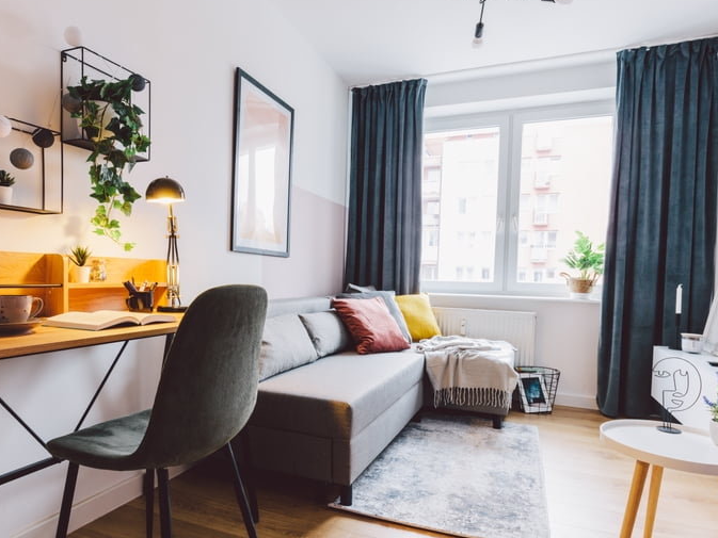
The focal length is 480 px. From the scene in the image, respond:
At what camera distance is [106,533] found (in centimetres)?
165

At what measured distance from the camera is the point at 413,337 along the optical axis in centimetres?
374

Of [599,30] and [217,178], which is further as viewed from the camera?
[599,30]

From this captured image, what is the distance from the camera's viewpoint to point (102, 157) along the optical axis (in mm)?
1739

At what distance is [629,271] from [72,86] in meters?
3.52

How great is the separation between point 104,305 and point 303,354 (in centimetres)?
108

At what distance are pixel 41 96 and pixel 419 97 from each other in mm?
3081

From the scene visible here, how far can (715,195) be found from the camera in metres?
3.41

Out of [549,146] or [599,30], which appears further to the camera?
[549,146]

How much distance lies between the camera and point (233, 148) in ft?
8.47

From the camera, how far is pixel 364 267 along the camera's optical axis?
13.7 feet

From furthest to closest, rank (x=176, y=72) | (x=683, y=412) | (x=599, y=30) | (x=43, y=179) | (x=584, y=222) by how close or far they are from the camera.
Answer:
1. (x=584, y=222)
2. (x=599, y=30)
3. (x=683, y=412)
4. (x=176, y=72)
5. (x=43, y=179)

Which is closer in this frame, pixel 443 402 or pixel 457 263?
pixel 443 402

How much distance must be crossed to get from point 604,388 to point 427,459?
5.78 ft

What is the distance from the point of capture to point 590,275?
12.6ft

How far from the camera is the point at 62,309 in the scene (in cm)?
147

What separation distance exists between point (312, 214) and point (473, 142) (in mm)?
1642

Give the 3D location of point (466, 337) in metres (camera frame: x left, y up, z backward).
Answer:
(-0.84, -0.55, -3.86)

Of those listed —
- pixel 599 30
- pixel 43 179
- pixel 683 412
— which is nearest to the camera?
pixel 43 179

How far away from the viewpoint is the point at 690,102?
3438mm

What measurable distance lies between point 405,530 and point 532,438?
1379mm

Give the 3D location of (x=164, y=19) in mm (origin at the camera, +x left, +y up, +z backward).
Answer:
(858, 1092, -2081)

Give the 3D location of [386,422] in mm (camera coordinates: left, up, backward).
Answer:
(-129, -761, -2352)
